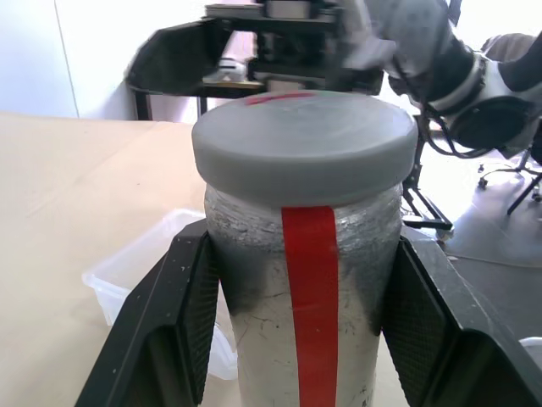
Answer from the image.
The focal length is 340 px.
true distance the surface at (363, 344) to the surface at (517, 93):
30.3 centimeters
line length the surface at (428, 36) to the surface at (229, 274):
25.0 centimeters
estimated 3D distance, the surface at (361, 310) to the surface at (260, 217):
3.1 centimeters
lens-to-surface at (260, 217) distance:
6.4 centimeters
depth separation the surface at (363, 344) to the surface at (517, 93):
20.2 centimeters
